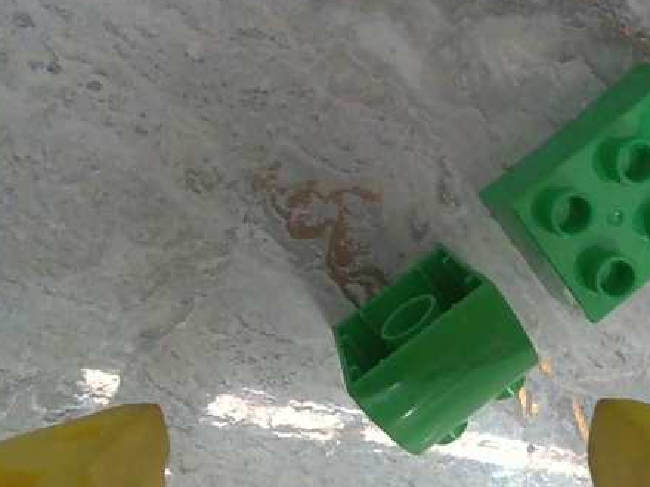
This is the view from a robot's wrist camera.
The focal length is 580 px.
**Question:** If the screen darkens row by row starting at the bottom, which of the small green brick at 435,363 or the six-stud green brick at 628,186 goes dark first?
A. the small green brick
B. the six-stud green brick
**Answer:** A

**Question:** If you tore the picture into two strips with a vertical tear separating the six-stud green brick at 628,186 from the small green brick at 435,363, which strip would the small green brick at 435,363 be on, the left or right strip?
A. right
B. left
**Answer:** B

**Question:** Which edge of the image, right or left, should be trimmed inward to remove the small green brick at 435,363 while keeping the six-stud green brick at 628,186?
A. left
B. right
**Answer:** A

